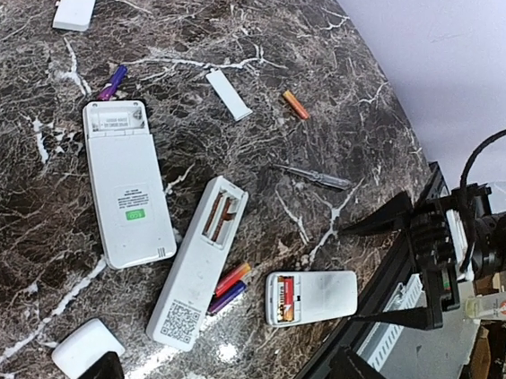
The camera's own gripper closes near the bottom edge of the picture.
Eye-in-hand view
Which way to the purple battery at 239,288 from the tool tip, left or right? right
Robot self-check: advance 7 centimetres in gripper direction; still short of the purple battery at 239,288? yes
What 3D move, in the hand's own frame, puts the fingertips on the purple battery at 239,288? 1.3 centimetres right, 8.8 centimetres down, 15.0 centimetres forward
